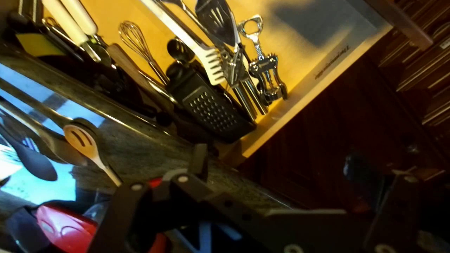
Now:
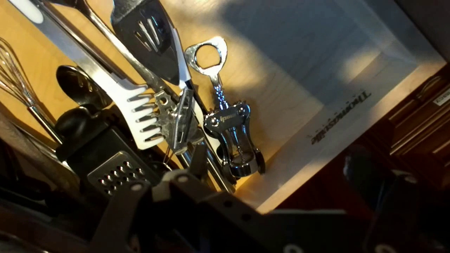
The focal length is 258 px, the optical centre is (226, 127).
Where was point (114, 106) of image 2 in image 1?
[195, 60]
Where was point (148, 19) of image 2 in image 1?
[216, 7]
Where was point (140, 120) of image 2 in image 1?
[212, 68]
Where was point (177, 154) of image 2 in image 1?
[232, 88]
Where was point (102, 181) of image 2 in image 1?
[190, 104]
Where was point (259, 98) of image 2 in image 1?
[283, 51]
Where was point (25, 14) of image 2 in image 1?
[153, 11]
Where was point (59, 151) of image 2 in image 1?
[167, 87]
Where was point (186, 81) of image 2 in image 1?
[238, 43]
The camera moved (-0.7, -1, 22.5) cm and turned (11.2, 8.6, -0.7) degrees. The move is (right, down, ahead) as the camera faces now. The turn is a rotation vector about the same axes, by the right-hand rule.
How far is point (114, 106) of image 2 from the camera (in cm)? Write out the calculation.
Same point in image 1: (195, 60)
Lens distortion: small
With the camera's turn undone = (195, 60) rotated by (-11.2, -8.6, 0.7) degrees = (157, 110)
Disparity in x = 157 - 114 = 43 px
Pixels from centre = 157 - 226 = -69 px
Depth = (focal length * move right - pixels from centre * move ahead) / disparity = (258 * (-0.7) - (-69) * 22.5) / 43 = (-180.6 - (-1552.5)) / 43 = 1371.9 / 43 = 31.9 cm
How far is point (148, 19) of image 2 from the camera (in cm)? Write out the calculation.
Same point in image 1: (216, 7)
Lens distortion: small
With the camera's turn undone = (216, 7) rotated by (-11.2, -8.6, 0.7) degrees = (180, 62)
Disparity in y = 62 - 19 = 43 px
Pixels from centre = 62 - 127 = -65 px
Depth = (focal length * move down - pixels from centre * move ahead) / disparity = (258 * (-1) - (-65) * 22.5) / 43 = (-258 - (-1462.5)) / 43 = 1204.5 / 43 = 28.0 cm
